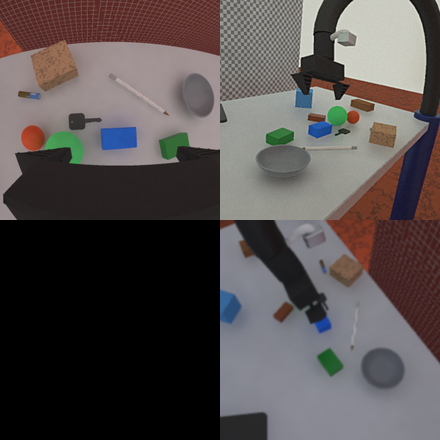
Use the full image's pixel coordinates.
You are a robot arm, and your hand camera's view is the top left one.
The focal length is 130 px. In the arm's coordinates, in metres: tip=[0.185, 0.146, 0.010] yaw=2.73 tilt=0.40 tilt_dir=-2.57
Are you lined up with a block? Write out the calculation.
Block: pixel (118, 138)
Going straight down, the gripper lands at: (113, 145)
Gap right in the image ≈ 0.008 m
Gap up in the image ≈ 0.011 m
Image right, in the arm's axes = (cos(yaw), sin(yaw)) = (cos(2.73), sin(2.73)) = (-0.916, 0.400)
Image up, in the arm's axes = (-sin(yaw), cos(yaw)) = (-0.400, -0.916)
Move = gap right × image right + gap up × image up = 0.008 × (-0.916, 0.400) + 0.011 × (-0.400, -0.916) = (-0.012, -0.007) m
New position = tip + move = (0.185, 0.146) + (-0.012, -0.007) = (0.173, 0.139) m
Distance to move = √((-0.012)² + (-0.007)²) = 0.014 m
Lined up (within 0.02 m)? 0.014 < 0.02, so yes
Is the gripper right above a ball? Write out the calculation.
Ball: pixel (67, 141)
Going straight down, the gripper lands at: (113, 145)
Gap right in the image ≈ -0.064 m
Gap up in the image ≈ 0.008 m
Image right, in the arm's axes = (cos(yaw), sin(yaw)) = (cos(2.73), sin(2.73)) = (-0.916, 0.400)
Image up, in the arm's axes = (-sin(yaw), cos(yaw)) = (-0.400, -0.916)
Move = gap right × image right + gap up × image up = -0.064 × (-0.916, 0.400) + 0.008 × (-0.400, -0.916) = (0.055, -0.033) m
New position = tip + move = (0.185, 0.146) + (0.055, -0.033) = (0.240, 0.113) m
Distance to move = √(0.055² + (-0.033)²) = 0.064 m
Lined up (within 0.02 m)? 0.064 ≥ 0.02, so no
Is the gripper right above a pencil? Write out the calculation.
Pencil: pixel (138, 93)
Going straight down, the gripper lands at: (113, 145)
Gap right in the image ≈ 0.047 m
Gap up in the image ≈ 0.085 m
Image right, in the arm's axes = (cos(yaw), sin(yaw)) = (cos(2.73), sin(2.73)) = (-0.916, 0.400)
Image up, in the arm's axes = (-sin(yaw), cos(yaw)) = (-0.400, -0.916)
Move = gap right × image right + gap up × image up = 0.047 × (-0.916, 0.400) + 0.085 × (-0.400, -0.916) = (-0.077, -0.059) m
New position = tip + move = (0.185, 0.146) + (-0.077, -0.059) = (0.108, 0.087) m
Distance to move = √((-0.077)² + (-0.059)²) = 0.097 m
Lined up (within 0.02 m)? 0.097 ≥ 0.02, so no
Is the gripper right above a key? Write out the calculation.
Key: pixel (80, 121)
Going straight down, the gripper lands at: (113, 145)
Gap right in the image ≈ -0.050 m
Gap up in the image ≈ 0.037 m
Image right, in the arm's axes = (cos(yaw), sin(yaw)) = (cos(2.73), sin(2.73)) = (-0.916, 0.400)
Image up, in the arm's axes = (-sin(yaw), cos(yaw)) = (-0.400, -0.916)
Move = gap right × image right + gap up × image up = -0.050 × (-0.916, 0.400) + 0.037 × (-0.400, -0.916) = (0.031, -0.054) m
New position = tip + move = (0.185, 0.146) + (0.031, -0.054) = (0.216, 0.092) m
Distance to move = √(0.031² + (-0.054)²) = 0.062 m
Lined up (within 0.02 m)? 0.062 ≥ 0.02, so no
